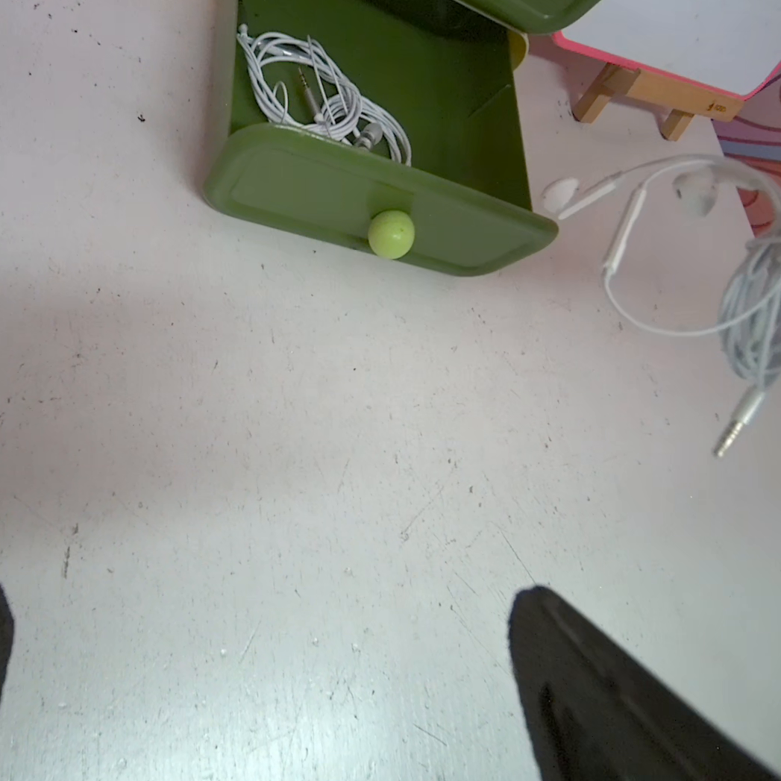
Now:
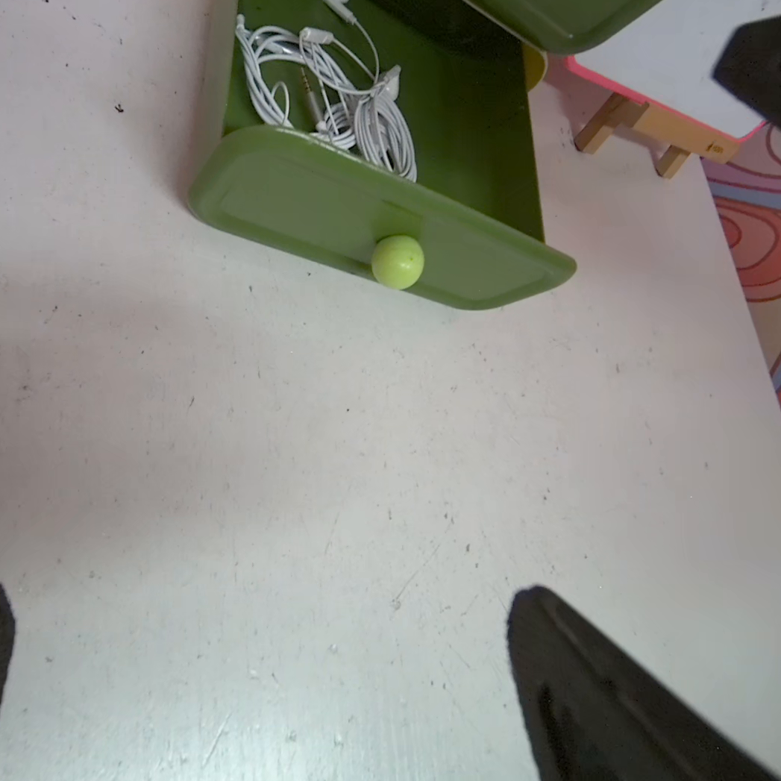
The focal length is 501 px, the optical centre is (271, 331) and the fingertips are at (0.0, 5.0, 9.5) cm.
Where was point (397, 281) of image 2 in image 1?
[390, 251]
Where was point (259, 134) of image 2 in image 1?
[260, 131]
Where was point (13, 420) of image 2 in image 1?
[70, 381]
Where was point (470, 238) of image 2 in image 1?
[457, 209]
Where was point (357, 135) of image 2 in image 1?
[353, 123]
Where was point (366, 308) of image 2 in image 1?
[369, 279]
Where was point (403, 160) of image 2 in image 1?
[396, 141]
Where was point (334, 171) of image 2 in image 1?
[327, 157]
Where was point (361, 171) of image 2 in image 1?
[351, 156]
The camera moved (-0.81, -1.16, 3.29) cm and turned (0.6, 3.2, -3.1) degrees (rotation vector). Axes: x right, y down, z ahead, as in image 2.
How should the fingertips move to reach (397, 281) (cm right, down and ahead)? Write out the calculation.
Match in image 1: (390, 251)
Lens distortion: small
Corrected for the turn = (390, 251) rotated by (-0.6, -3.2, 3.1) degrees = (365, 263)
Disparity in x = 365 - 397 = -32 px
Pixels from centre = 365 - 271 = 94 px
Depth = (focal length * move right - pixels from centre * move ahead) / disparity = (501 * (-0.81) - 94 * 3.29) / (-32) = (-405.81 - 309.26) / (-32) = -715.07 / (-32) = 22.3 cm
Right of the camera = (x - centre x) * depth / focal length = (397 - 271) * 22.3 / 501 = 5.6 cm
Down from the camera = (y - centre y) * depth / focal length = (281 - 331) * 22.3 / 501 = -2.2 cm
From the fingertips = (right, down, depth) - fingertips = (5.6, -2.2, 22.3) - (0.0, 5.0, 9.5) = (5.6, -7.2, 12.8) cm
Between the fingers? no
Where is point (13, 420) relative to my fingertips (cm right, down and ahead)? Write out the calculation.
Match in image 1: (70, 381)
Lens distortion: small
Corrected for the turn = (70, 381) rotated by (-0.6, -3.2, 3.1) degrees = (34, 376)
Disparity in y = 376 - 420 = -44 px
Pixels from centre = 376 - 331 = 45 px
Depth = (focal length * move down - pixels from centre * move ahead) / disparity = (501 * (-1.16) - 45 * 3.29) / (-44) = (-581.16 - 148.05) / (-44) = -729.21 / (-44) = 16.6 cm
Right of the camera ~ -8.6 cm
Down from the camera ~ 2.8 cm
From the fingertips = (right, down, depth) - fingertips = (-8.6, 2.8, 16.6) - (0.0, 5.0, 9.5) = (-8.6, -2.2, 7.1) cm
Between the fingers? no
